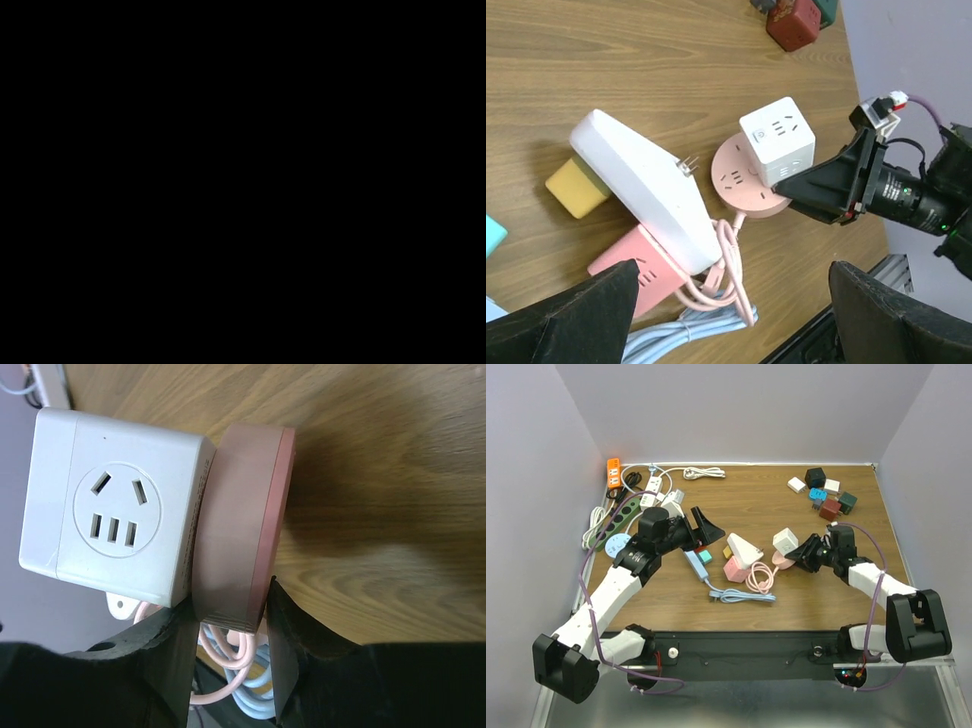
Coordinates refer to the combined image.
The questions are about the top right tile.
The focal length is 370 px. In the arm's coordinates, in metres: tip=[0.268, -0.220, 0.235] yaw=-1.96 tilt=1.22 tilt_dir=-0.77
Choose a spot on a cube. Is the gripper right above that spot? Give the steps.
Cube: at (776, 139)
Spot straight below the gripper: (549, 279)
Error right in the image ≈ 0.164 m
Error up in the image ≈ 0.138 m
Image right, in the arm's axes = (cos(yaw), sin(yaw)) = (cos(-1.96), sin(-1.96)) = (-0.379, -0.925)
Image up, in the arm's axes = (-sin(yaw), cos(yaw)) = (0.925, -0.379)
Move = error right * image right + error up * image up = 0.164 * (-0.379, -0.925) + 0.138 * (0.925, -0.379) = (0.065, -0.204) m
Goal = tip + move = (0.268, -0.220) + (0.065, -0.204) = (0.333, -0.424) m
Length of the move = sqrt(0.065^2 + (-0.204)^2) = 0.214 m
Lined up (within 0.02 m)? 0.214 >= 0.02, so no
